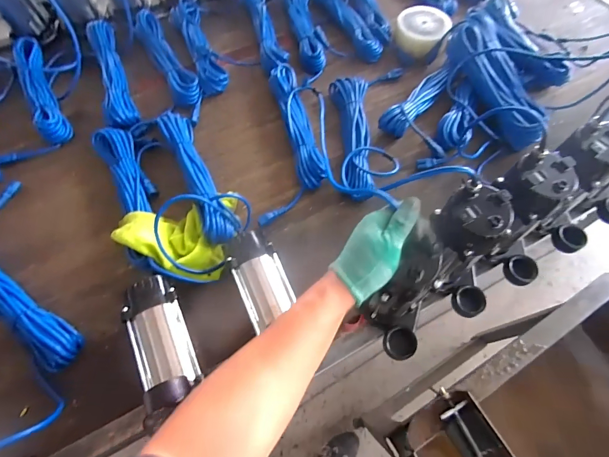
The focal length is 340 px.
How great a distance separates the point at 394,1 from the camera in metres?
1.017

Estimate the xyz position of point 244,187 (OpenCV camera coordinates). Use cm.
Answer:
(-12.9, -9.0, 76.8)

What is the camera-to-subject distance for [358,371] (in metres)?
1.282

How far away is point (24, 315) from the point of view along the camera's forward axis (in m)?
0.614

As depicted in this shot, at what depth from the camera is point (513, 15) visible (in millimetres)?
947

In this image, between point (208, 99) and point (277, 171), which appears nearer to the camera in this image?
point (277, 171)

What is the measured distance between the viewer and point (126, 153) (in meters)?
0.772

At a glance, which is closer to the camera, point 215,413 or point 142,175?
point 215,413

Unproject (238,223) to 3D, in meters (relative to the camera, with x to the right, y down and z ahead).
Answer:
(-0.129, -0.010, 0.694)

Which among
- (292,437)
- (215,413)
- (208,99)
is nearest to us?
(215,413)

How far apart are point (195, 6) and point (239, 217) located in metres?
0.677

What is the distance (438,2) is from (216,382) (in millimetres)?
1142

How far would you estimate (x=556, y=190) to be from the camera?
46.5 cm

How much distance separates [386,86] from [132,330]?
799 mm

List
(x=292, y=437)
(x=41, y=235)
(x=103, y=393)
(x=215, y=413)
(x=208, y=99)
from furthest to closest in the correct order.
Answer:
1. (x=292, y=437)
2. (x=208, y=99)
3. (x=41, y=235)
4. (x=103, y=393)
5. (x=215, y=413)

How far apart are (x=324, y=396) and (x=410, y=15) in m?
1.283

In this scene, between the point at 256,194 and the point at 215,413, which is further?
the point at 256,194

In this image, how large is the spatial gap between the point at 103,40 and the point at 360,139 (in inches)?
28.05

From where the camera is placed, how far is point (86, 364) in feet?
2.016

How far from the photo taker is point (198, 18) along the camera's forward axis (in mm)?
985

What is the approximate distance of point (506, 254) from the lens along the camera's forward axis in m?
0.636

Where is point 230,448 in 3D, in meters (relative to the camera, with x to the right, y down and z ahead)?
(-0.065, 0.198, 0.314)

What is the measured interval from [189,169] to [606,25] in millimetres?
1241
